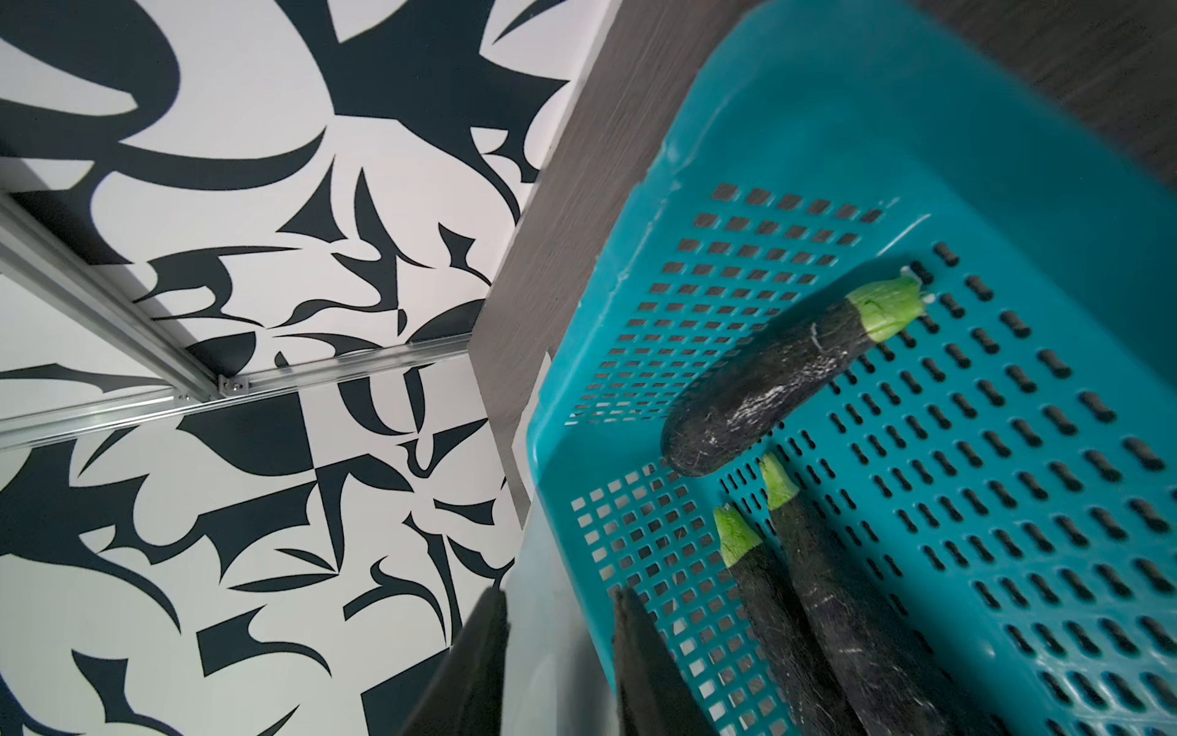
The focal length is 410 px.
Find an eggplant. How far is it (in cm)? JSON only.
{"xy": [770, 374], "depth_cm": 19.0}
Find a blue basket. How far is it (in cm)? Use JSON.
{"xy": [1032, 584], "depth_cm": 14.7}
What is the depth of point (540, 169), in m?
0.449
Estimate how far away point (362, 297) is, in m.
0.564
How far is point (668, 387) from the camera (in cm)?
24.2
